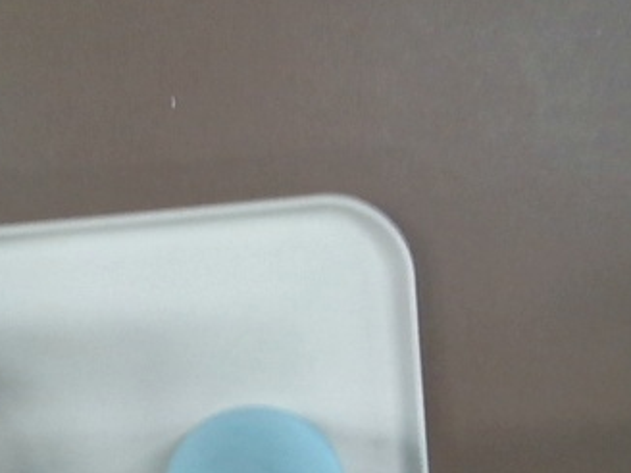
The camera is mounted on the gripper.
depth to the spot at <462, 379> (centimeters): 31
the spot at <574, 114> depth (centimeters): 31
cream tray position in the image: <114, 298>
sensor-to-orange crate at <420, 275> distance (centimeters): Can't see any orange crate.
